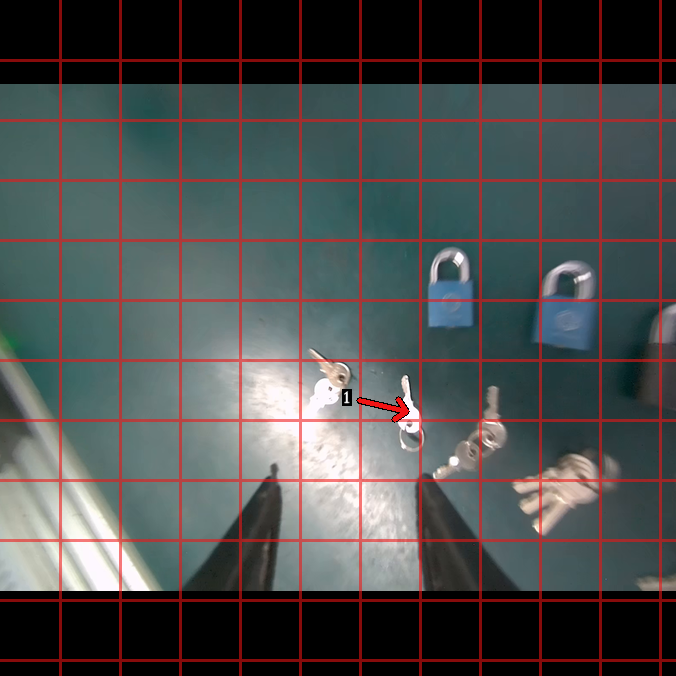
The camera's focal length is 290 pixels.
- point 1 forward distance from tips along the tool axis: 73 millimetres
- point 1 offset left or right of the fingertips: 37 millimetres to the right
